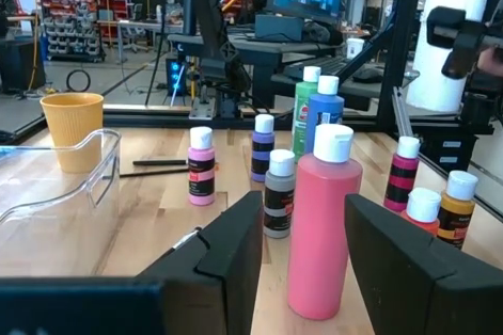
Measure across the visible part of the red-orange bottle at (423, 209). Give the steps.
Physical span ~ 2.8 cm
Edge pixels: (408, 202), (437, 215)
Span in pixels = sqrt((437 - 408)**2 + (215 - 202)**2) = 32 px
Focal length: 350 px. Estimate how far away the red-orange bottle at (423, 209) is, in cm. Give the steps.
Depth = focal length * physical span / span in pixels = 350 * 2.8 / 32 = 30.6 cm
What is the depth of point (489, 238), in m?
0.442
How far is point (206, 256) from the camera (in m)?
0.066
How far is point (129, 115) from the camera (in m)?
0.710
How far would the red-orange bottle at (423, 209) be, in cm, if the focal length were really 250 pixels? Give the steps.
Depth = focal length * physical span / span in pixels = 250 * 2.8 / 32 = 21.9 cm
